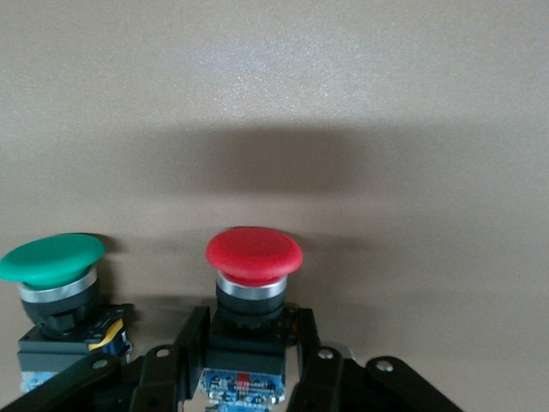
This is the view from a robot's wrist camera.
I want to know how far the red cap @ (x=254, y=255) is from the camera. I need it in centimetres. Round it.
13 centimetres.
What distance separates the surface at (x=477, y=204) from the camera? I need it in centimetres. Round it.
14 centimetres.
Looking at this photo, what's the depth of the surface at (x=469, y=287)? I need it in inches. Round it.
6 inches.
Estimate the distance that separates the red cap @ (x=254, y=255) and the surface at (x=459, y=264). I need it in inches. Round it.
4 inches.
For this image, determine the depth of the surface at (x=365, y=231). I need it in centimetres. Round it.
15 centimetres.
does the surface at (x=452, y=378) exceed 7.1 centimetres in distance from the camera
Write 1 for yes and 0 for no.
1
